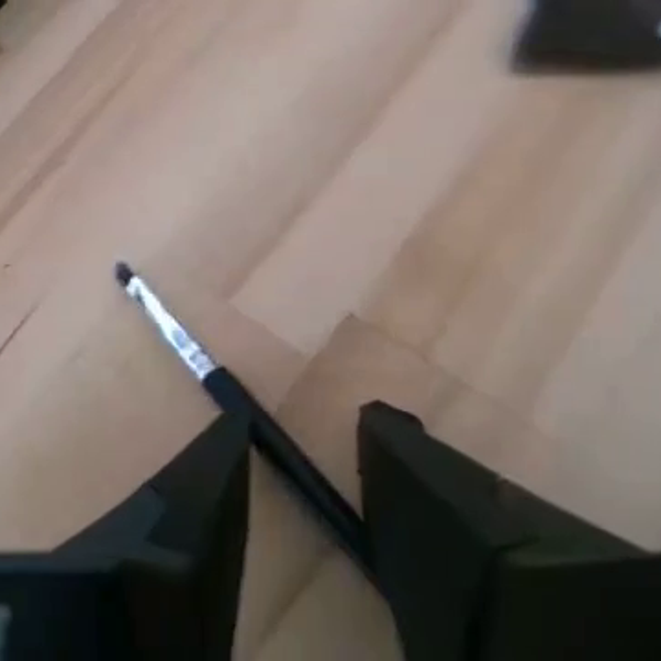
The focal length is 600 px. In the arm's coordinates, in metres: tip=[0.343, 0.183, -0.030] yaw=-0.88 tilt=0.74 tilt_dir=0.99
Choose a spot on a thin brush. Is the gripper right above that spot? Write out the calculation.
Thin brush: pixel (210, 382)
Going straight down, the gripper lands at: (307, 439)
Gap right in the picture ≈ -0.010 m
Gap up in the picture ≈ 0.004 m
Picture right, in the arm's axes = (cos(yaw), sin(yaw)) = (cos(-0.88), sin(-0.88)) = (0.637, -0.771)
Picture up, in the arm's axes = (-sin(yaw), cos(yaw)) = (0.771, 0.637)
Move = gap right * picture right + gap up * picture up = -0.010 * (0.637, -0.771) + 0.004 * (0.771, 0.637) = (-0.003, 0.010) m
Goal = tip + move = (0.343, 0.183) + (-0.003, 0.010) = (0.340, 0.193) m
Length of the move = sqrt((-0.003)^2 + 0.010^2) = 0.010 m
Lined up (within 0.02 m)? 0.010 < 0.02, so yes
